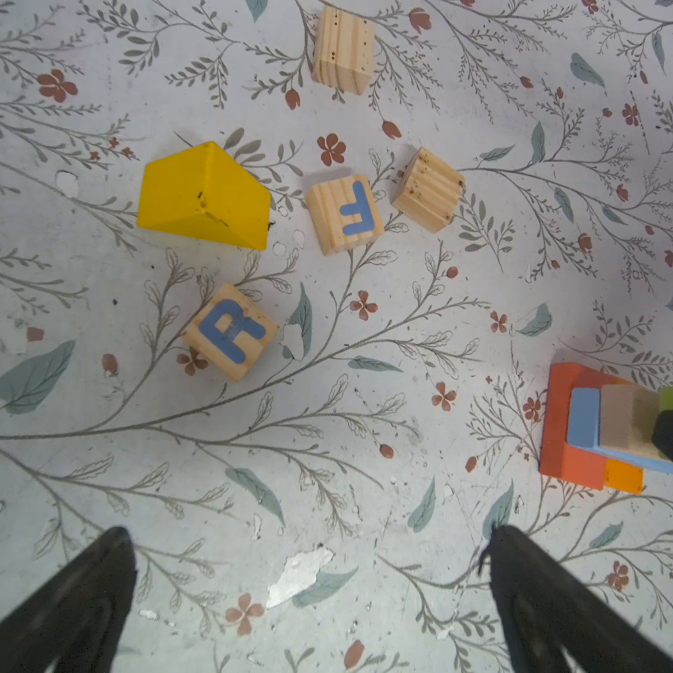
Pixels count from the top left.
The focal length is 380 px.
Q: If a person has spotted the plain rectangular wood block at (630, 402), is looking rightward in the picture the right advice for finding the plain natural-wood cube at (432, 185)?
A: No.
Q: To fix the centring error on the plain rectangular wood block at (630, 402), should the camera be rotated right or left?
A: Right.
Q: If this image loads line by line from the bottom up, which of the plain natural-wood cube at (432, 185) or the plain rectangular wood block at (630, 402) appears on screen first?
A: The plain rectangular wood block.
